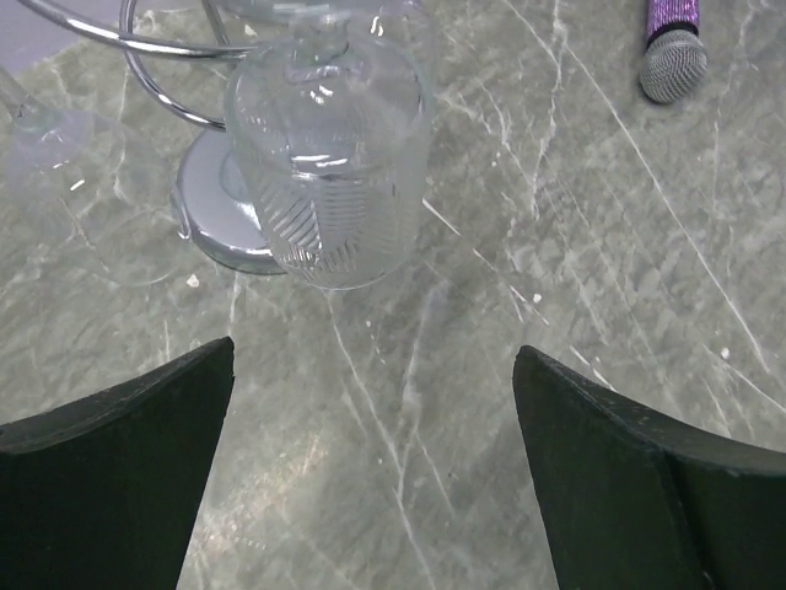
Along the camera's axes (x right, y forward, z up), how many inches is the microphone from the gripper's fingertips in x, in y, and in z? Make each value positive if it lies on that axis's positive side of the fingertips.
(9.4, 9.4, 8.4)

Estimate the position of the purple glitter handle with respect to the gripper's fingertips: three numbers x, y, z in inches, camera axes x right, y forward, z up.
(9.5, 10.5, 10.3)

